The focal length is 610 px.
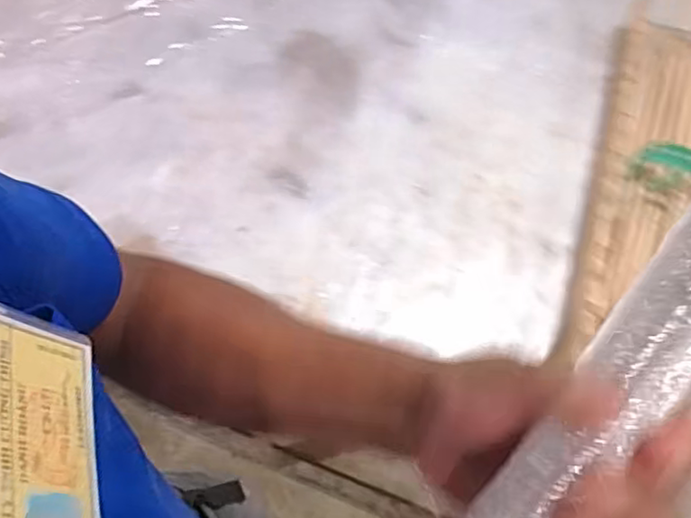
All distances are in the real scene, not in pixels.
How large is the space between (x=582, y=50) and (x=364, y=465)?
38.45 inches

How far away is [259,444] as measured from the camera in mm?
1432

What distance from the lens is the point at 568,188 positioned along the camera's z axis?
884 millimetres

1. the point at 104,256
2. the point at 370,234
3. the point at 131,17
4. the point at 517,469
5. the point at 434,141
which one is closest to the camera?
the point at 517,469

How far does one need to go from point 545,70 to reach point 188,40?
2.105ft

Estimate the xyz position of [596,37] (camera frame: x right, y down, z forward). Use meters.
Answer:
(0.463, -0.409, 1.089)

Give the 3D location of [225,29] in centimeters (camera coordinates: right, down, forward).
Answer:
(-21.9, -42.0, 107.4)

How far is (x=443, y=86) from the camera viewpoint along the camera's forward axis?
1021 mm

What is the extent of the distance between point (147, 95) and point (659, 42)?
2.858 ft

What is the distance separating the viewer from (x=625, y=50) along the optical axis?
1.025 m

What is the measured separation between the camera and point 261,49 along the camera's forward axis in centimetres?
104.8

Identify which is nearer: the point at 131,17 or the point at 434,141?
the point at 434,141

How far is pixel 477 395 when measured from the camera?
0.978 feet

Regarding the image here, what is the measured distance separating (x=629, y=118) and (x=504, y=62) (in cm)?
25.9

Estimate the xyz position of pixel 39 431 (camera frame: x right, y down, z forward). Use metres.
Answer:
(-0.118, 0.065, 0.244)

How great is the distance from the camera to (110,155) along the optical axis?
0.923 m

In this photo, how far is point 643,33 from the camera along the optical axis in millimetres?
1039

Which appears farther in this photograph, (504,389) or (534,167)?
(534,167)

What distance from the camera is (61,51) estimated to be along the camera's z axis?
1023 mm

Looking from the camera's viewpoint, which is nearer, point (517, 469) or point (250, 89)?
point (517, 469)

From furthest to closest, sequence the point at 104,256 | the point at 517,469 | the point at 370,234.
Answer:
the point at 370,234 → the point at 104,256 → the point at 517,469

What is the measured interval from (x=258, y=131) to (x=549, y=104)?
19.08 inches

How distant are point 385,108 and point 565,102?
11.94 inches
